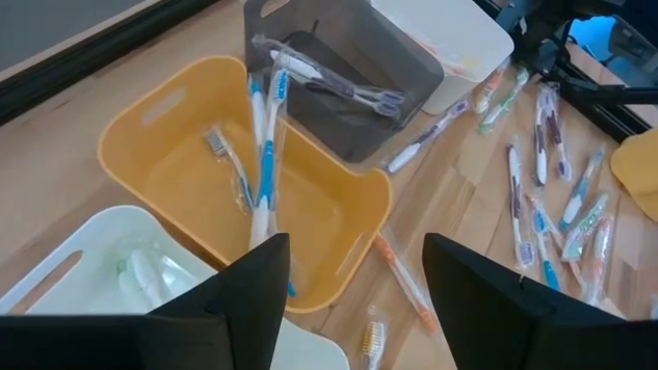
- point x=637, y=144 depth (from camera): 52.6 centimeters
- point x=305, y=123–point x=574, y=266 distance: 38.6 centimeters
- nearest to cam (point x=492, y=116|point x=54, y=295): Point x=54, y=295
